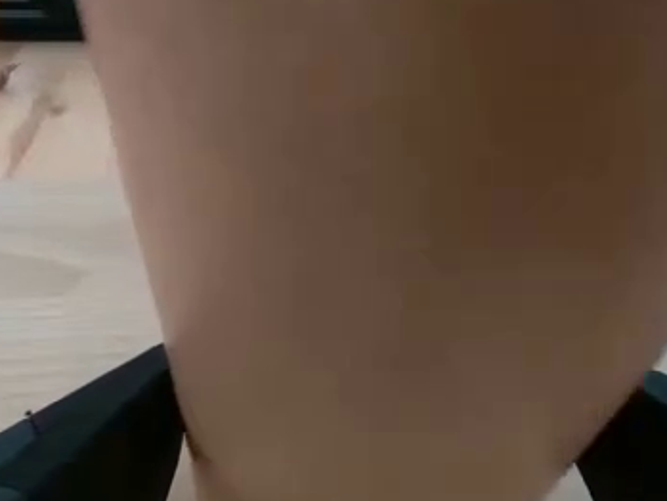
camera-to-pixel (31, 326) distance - 6.3 inches
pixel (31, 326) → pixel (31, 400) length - 1.1 inches
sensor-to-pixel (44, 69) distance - 17.9 inches
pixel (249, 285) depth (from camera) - 2.6 inches
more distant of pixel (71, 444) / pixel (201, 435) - pixel (201, 435)
